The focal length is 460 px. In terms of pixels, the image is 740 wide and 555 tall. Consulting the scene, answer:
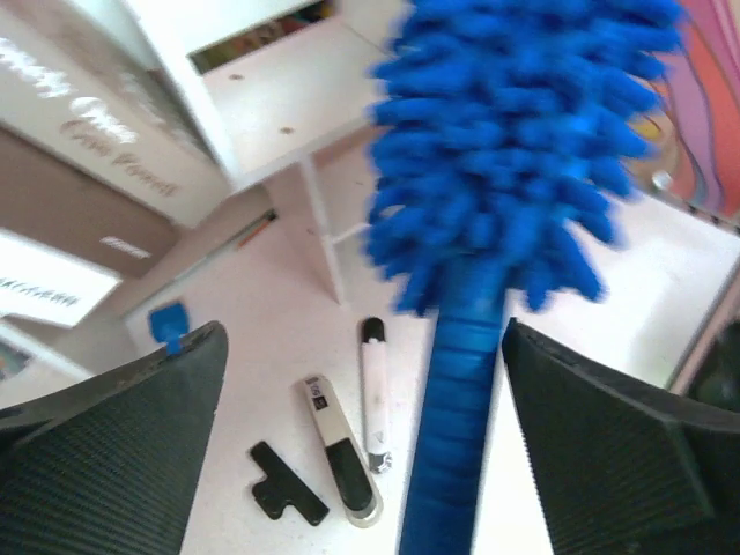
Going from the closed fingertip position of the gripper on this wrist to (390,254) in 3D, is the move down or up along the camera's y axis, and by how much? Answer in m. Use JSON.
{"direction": "up", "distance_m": 0.025}

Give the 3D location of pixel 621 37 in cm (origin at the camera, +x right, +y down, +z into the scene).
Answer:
(7.0, -6.6, 12.5)

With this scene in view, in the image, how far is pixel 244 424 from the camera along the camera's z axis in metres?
0.492

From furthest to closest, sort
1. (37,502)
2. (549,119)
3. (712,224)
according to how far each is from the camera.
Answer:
(712,224)
(549,119)
(37,502)

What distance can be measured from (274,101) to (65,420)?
364 millimetres

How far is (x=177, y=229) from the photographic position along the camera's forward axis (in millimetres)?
299

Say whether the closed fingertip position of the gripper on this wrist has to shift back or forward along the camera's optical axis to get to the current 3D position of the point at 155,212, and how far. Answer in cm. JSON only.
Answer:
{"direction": "forward", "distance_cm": 13.7}

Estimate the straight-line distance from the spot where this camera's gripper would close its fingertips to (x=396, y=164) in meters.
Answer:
0.054

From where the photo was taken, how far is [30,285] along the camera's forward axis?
245 mm

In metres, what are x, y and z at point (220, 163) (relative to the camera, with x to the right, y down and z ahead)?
(-0.105, -0.079, 0.317)

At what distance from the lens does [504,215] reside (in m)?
0.128

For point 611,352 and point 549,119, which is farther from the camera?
point 611,352

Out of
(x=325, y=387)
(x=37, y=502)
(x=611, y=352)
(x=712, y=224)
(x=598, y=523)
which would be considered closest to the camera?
(x=37, y=502)

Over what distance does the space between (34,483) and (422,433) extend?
0.320ft

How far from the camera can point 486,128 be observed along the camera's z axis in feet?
0.410

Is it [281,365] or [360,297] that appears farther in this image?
[360,297]

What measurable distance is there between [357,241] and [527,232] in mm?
490

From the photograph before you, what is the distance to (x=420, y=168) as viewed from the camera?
0.137m

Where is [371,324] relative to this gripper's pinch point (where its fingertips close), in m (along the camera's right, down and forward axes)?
(0.003, 0.037, 0.376)

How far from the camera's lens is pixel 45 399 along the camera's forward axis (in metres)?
0.086

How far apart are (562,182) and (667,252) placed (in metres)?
0.538

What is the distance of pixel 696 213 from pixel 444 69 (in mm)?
637

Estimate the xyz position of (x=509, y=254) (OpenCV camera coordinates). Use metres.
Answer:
(0.039, -0.006, 0.129)

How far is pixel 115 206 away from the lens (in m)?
0.255

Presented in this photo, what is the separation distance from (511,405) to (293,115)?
1.184 ft

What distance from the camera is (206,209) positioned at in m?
0.310

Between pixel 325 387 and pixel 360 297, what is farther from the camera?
pixel 360 297
